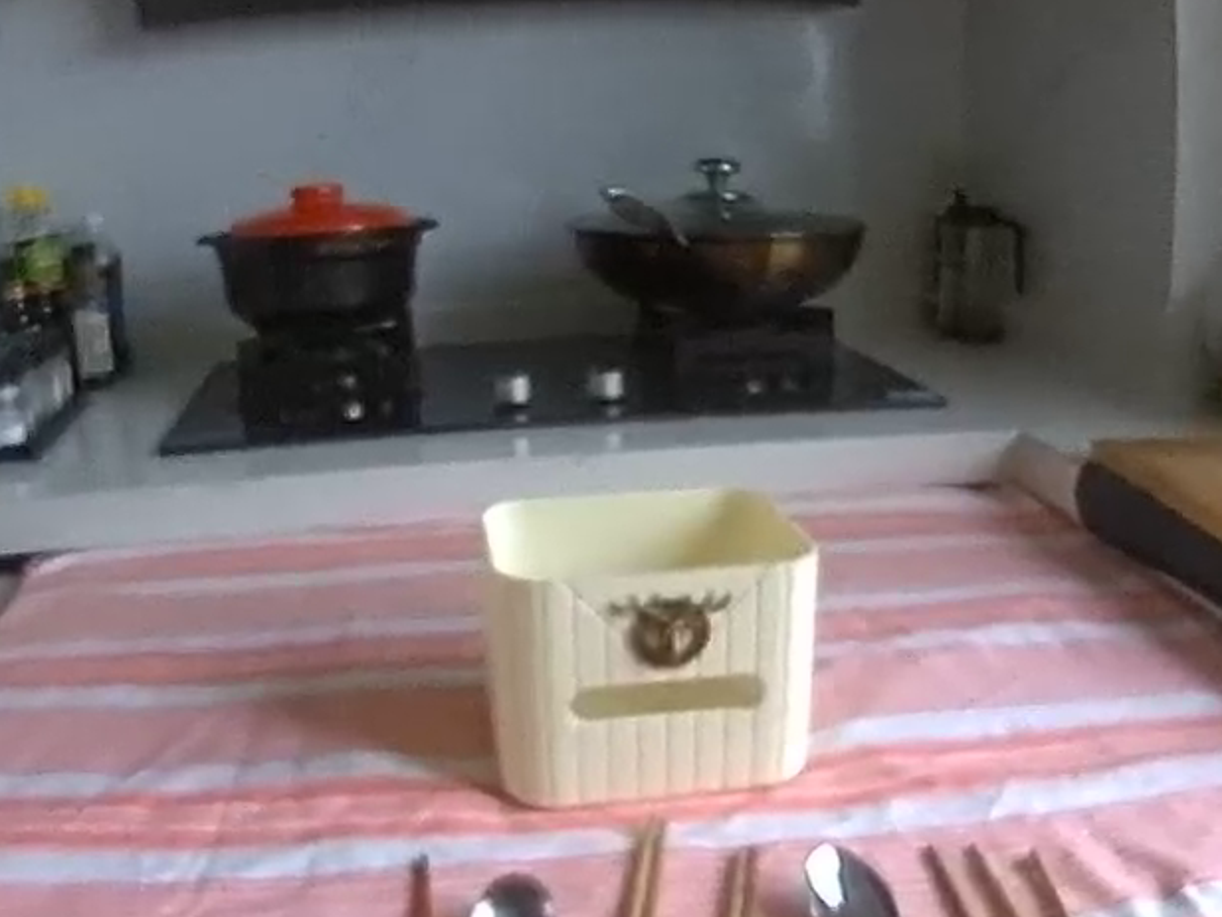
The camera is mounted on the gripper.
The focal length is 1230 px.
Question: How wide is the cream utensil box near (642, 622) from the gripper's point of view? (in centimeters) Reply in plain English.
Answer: That'd be about 15.8 cm.

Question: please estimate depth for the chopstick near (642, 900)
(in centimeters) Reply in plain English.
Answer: 52.9 cm.

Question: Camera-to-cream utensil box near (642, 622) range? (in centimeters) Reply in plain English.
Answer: I'd estimate 57.3 cm.

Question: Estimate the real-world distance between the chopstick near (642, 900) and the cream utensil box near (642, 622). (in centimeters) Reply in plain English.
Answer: It's about 12.9 cm.

